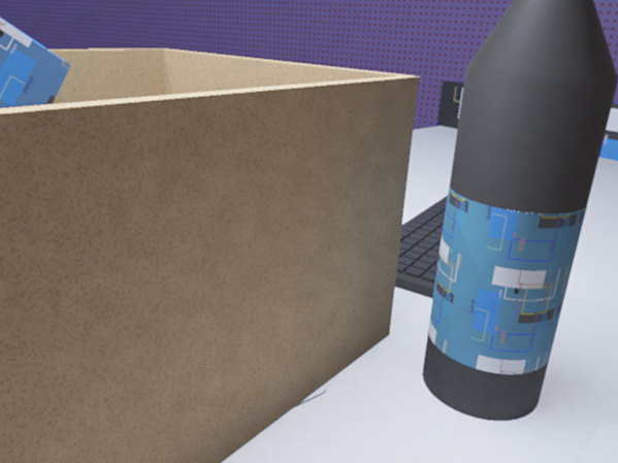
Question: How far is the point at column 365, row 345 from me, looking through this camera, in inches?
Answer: 17.3 inches

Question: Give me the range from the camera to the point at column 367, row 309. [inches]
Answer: 16.7 inches

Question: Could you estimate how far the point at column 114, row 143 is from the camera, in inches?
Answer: 8.4 inches

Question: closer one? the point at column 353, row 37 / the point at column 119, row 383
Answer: the point at column 119, row 383

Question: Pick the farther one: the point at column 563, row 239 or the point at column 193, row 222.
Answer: the point at column 563, row 239

